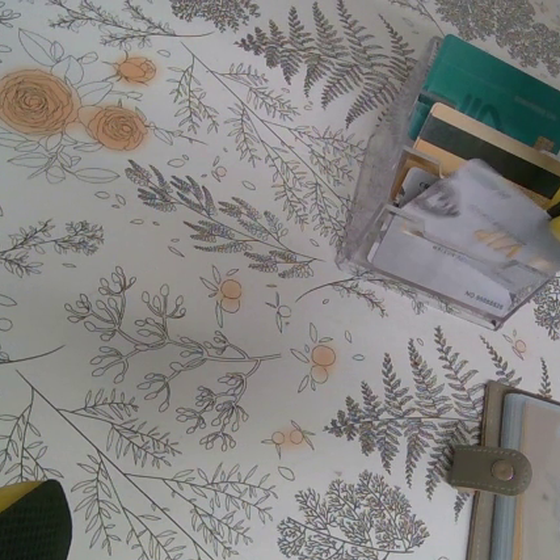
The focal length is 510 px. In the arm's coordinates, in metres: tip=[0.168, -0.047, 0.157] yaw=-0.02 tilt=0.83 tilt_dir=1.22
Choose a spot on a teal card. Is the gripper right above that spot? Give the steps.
Teal card: pixel (468, 79)
Where the gripper would land: (204, 492)
Offset right in the image ≈ 0.120 m
Offset up in the image ≈ 0.206 m
Image right, in the arm's axes = (cos(yaw), sin(yaw)) = (cos(-0.02), sin(-0.02)) = (1.000, -0.020)
Image up, in the arm's axes = (-sin(yaw), cos(yaw)) = (0.020, 1.000)
Move = offset right · image right + offset up · image up = 0.120 · (1.000, -0.020) + 0.206 · (0.020, 1.000) = (0.124, 0.204) m
Target = tip + move = (0.168, -0.047) + (0.124, 0.204) = (0.292, 0.157) m
Length of the move = √(0.124² + 0.204²) = 0.239 m
Lined up (within 0.02 m)? 0.239 ≥ 0.02, so no
